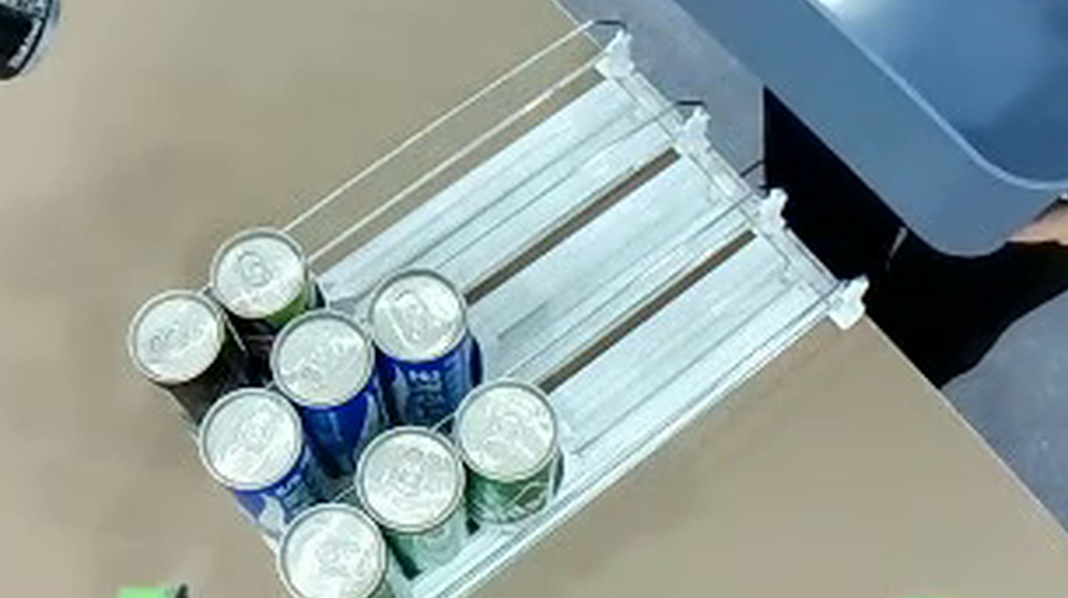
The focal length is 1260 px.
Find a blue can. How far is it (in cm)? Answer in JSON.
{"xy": [418, 312], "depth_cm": 63.2}
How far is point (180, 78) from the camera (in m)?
0.854
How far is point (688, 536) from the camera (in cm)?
72.3
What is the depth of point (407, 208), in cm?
81.1
